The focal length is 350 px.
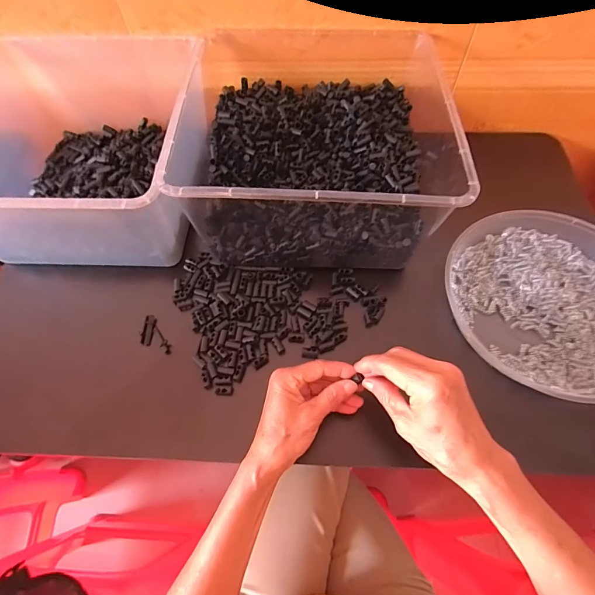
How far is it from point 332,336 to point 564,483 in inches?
43.84

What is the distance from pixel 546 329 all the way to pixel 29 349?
0.59 metres

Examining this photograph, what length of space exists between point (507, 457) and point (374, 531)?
10.46 inches

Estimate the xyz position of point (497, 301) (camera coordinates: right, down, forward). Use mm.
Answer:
(236, 5, 412)

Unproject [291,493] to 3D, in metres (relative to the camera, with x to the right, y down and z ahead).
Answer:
(-0.008, 0.248, 0.442)

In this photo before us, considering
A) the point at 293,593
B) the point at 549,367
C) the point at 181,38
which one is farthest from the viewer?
the point at 181,38

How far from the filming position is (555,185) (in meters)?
0.55

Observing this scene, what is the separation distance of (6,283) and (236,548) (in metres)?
0.42

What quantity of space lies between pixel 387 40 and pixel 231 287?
37.6 centimetres

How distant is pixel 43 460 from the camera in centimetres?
100.2

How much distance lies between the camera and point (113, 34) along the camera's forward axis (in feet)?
1.53

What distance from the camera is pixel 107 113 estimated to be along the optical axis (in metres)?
0.55

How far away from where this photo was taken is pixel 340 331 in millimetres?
402

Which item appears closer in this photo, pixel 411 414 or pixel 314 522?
pixel 411 414

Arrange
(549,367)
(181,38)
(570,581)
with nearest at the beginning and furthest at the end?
1. (570,581)
2. (549,367)
3. (181,38)

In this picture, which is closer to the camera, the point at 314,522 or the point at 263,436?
the point at 263,436

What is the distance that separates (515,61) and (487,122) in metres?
0.09

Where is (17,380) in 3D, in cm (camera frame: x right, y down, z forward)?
(-30.4, 9.0, 37.8)

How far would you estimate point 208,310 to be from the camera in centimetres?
41.6

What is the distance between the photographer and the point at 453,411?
0.26 meters

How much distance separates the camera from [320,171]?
0.45m

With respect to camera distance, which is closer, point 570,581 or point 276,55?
point 570,581

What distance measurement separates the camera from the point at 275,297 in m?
0.42
